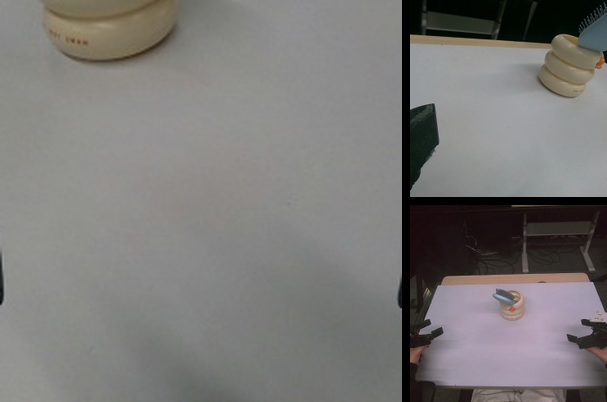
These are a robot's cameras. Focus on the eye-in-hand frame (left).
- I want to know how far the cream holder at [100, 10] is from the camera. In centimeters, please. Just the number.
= 25.8
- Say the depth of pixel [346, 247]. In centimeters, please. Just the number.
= 19.0
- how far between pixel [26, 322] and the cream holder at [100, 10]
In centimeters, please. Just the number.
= 19.8
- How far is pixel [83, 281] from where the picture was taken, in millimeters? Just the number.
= 182
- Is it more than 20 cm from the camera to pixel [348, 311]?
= No
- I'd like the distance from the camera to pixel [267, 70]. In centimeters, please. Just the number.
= 27.9
